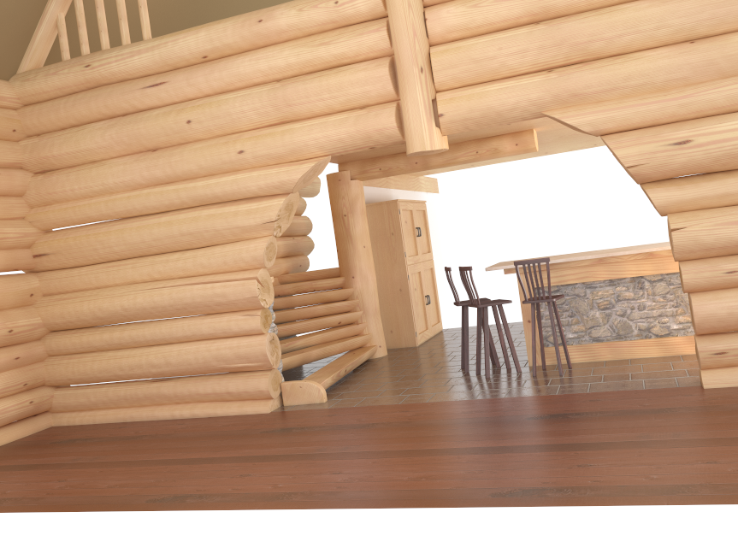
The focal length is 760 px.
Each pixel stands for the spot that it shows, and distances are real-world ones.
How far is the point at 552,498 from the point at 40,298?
7273 millimetres

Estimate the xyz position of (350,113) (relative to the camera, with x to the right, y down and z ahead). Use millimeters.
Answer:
(-202, -1746, 8069)

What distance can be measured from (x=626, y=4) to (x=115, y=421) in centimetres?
732

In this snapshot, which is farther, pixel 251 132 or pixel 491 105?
pixel 251 132

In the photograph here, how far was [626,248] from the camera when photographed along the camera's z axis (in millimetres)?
9397

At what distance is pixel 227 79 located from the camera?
851cm

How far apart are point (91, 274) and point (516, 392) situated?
5.33 m

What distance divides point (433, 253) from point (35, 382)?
30.4 feet

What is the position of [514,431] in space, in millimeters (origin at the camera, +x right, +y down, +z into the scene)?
(1221, 1301, 6433)

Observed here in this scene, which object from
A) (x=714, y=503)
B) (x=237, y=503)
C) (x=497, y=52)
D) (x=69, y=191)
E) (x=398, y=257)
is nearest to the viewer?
(x=714, y=503)

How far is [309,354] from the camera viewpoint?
391 inches

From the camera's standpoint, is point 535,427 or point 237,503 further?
point 535,427

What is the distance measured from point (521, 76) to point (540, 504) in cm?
444

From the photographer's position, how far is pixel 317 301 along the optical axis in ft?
37.9

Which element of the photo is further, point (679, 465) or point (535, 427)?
point (535, 427)

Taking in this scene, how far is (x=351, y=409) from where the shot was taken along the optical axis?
8.14 m

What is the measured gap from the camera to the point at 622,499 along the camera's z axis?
459 cm

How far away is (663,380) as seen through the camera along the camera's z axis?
757 cm

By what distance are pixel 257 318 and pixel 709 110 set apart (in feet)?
16.6

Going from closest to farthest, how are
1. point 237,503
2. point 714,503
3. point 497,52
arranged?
1. point 714,503
2. point 237,503
3. point 497,52

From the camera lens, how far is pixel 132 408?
30.2 ft

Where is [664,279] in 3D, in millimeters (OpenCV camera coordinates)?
(3403, 38, 8803)

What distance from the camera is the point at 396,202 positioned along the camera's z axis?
1224 cm
